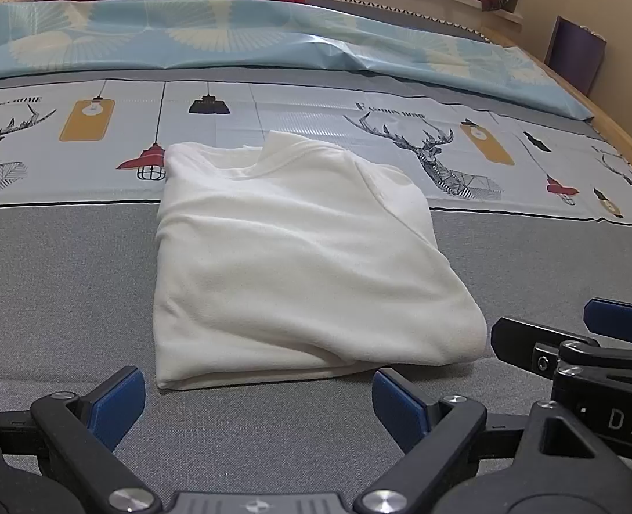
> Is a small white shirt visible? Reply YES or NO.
YES
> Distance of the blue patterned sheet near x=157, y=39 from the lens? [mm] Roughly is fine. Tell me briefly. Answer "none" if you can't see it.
Depth: 657 millimetres.
